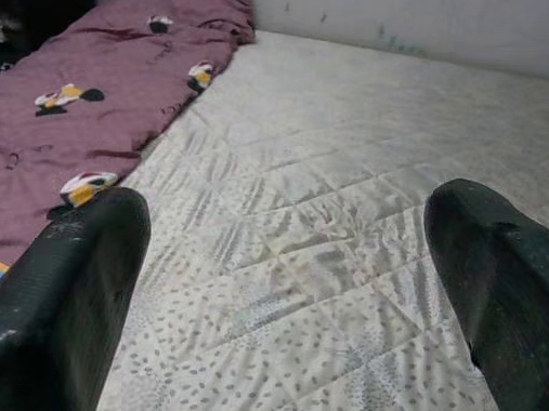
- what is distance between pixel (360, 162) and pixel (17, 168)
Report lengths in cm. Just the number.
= 58.8
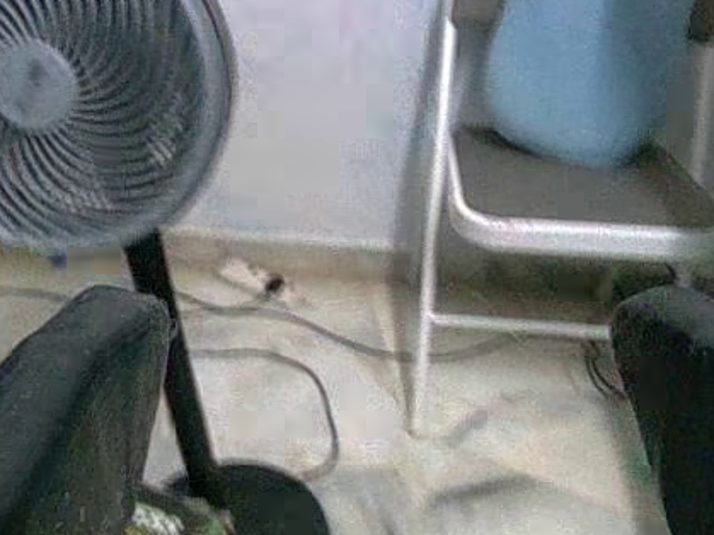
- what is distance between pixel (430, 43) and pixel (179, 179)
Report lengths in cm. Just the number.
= 75.9
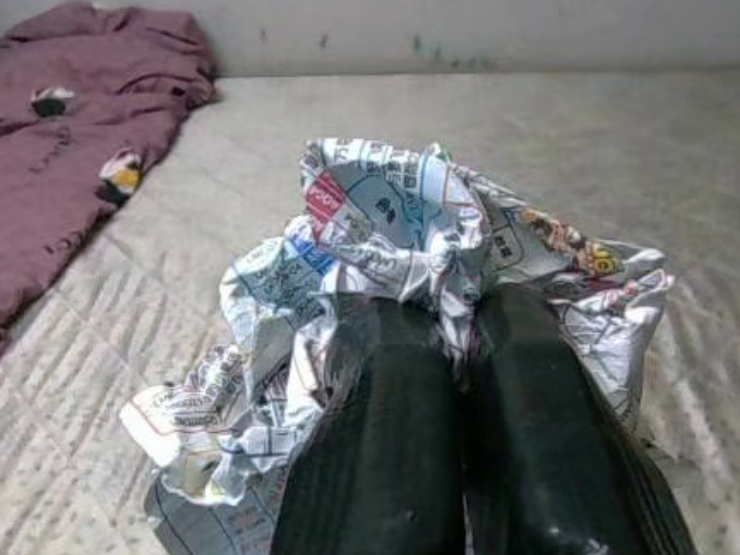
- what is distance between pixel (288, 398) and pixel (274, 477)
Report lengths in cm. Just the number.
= 1.1
